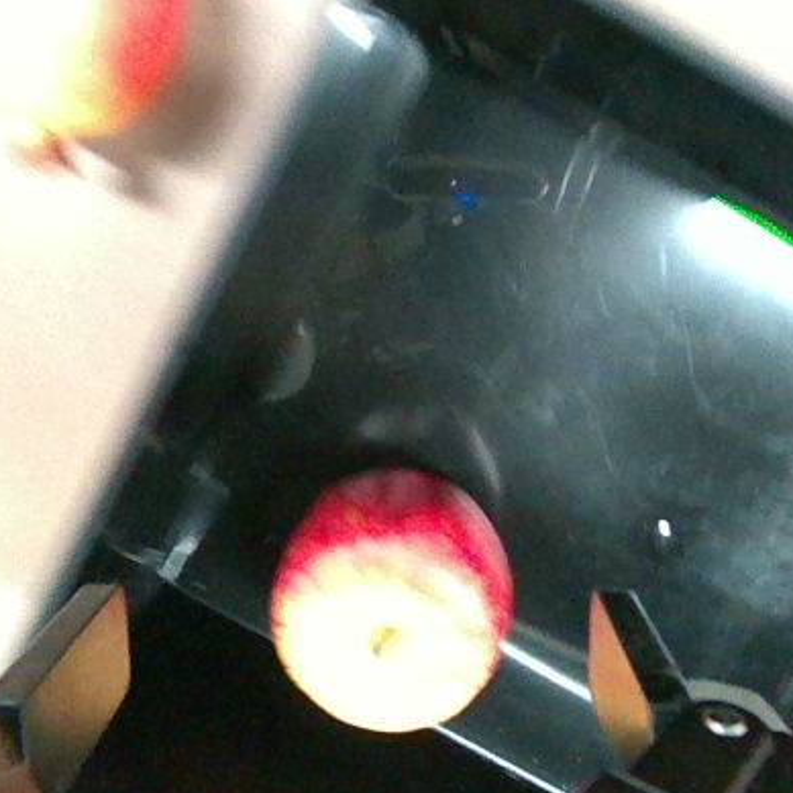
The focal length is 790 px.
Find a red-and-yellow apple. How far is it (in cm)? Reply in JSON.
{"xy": [392, 600], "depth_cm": 21.5}
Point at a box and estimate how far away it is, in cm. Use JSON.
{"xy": [728, 365], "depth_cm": 26.0}
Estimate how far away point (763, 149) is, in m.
0.193
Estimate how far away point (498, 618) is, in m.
0.222
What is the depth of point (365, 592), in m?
0.216
